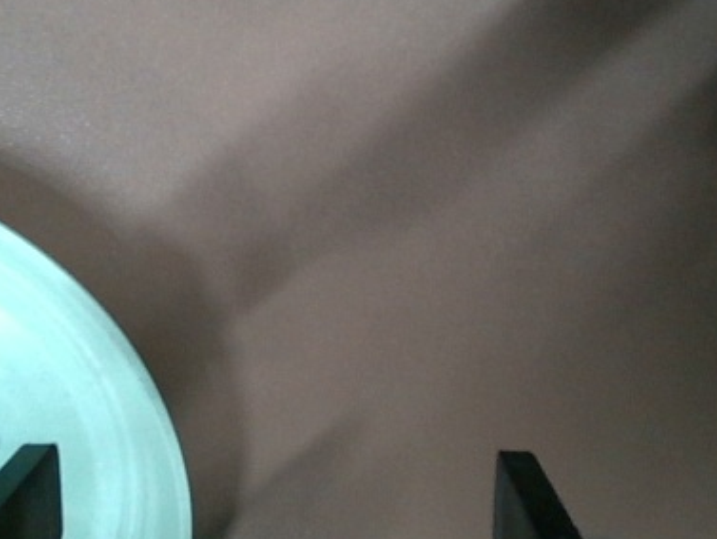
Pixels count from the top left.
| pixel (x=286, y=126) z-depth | 0.20 m. |
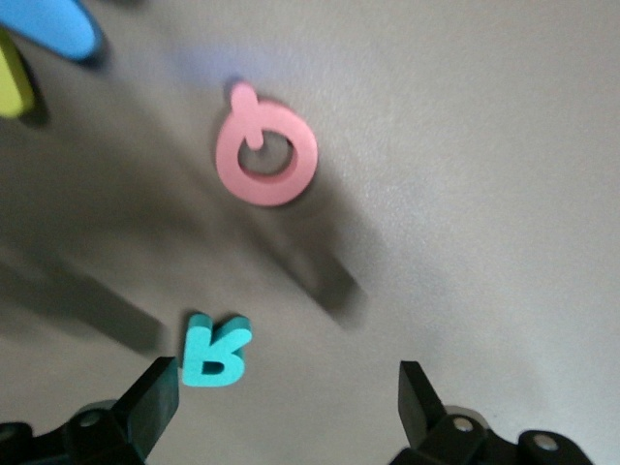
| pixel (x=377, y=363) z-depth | 0.19 m. |
